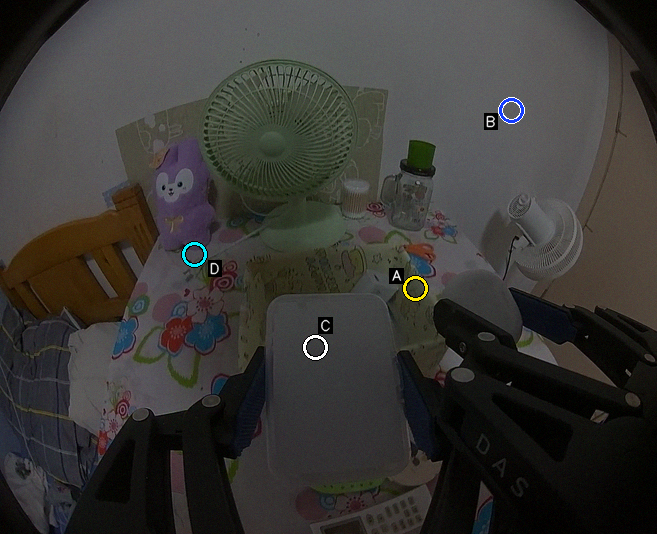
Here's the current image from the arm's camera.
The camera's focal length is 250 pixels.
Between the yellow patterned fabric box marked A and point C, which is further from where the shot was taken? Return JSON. {"answer": "yellow patterned fabric box marked A"}
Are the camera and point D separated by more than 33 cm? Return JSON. {"answer": true}
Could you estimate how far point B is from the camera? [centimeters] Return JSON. {"answer_cm": 44.6}
